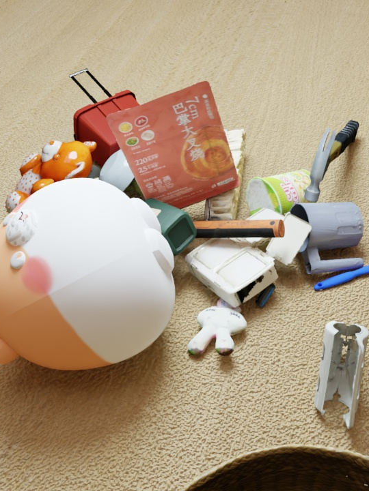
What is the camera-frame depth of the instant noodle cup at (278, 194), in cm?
113.4
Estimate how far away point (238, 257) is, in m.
0.99
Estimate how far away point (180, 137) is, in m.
0.96
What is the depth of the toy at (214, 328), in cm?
95.0
